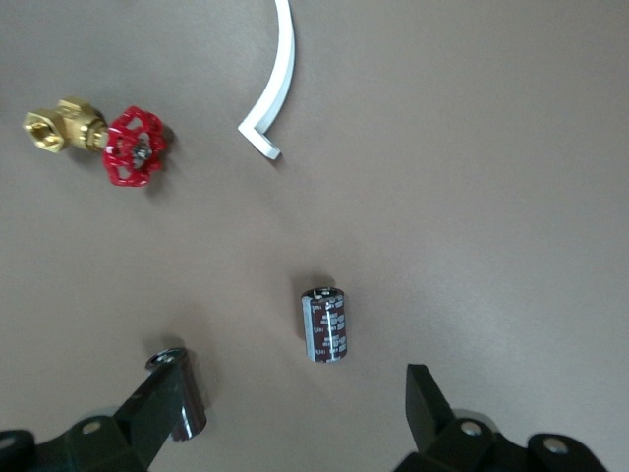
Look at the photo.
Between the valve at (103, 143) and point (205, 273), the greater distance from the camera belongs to point (205, 273).
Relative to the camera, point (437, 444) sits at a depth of 10 centimeters.
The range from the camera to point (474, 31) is 25 centimeters.
